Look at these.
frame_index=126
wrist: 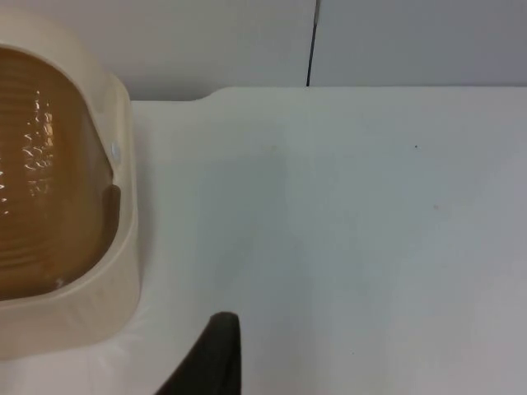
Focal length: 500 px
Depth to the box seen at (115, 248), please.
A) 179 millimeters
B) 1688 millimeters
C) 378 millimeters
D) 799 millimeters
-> C
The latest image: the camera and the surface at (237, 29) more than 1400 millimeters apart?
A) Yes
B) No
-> B
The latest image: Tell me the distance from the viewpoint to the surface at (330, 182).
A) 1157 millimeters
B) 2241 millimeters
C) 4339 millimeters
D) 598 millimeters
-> D
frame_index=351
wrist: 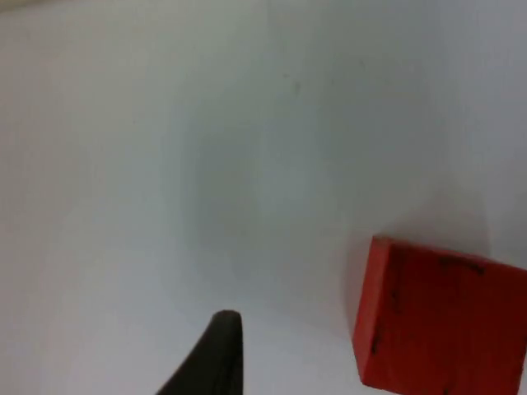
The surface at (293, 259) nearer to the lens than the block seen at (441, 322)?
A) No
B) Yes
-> A
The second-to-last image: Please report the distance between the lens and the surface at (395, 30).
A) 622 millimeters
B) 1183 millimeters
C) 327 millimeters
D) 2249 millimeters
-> A
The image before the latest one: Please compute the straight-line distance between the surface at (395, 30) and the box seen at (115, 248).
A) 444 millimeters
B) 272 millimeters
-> A
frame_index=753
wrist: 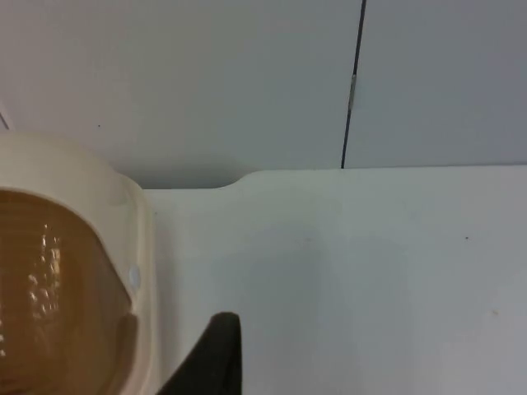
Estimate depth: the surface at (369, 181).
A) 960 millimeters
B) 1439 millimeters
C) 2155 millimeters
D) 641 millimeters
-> D
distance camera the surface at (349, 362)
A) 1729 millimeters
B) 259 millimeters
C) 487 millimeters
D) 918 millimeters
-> C
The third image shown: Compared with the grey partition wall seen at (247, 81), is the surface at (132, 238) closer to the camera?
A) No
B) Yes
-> B
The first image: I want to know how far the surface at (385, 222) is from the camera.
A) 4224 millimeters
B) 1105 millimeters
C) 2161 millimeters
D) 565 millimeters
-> D
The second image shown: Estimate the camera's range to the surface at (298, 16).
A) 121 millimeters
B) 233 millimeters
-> B
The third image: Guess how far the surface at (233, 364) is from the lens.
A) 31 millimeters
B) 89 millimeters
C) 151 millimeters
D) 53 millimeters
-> B
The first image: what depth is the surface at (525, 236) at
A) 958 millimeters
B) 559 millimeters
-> B
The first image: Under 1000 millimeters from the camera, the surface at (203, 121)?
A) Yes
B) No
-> A
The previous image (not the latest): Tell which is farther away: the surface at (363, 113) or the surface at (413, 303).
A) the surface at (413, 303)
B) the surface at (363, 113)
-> B
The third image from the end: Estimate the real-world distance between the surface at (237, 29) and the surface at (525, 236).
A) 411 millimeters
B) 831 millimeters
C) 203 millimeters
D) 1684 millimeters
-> A
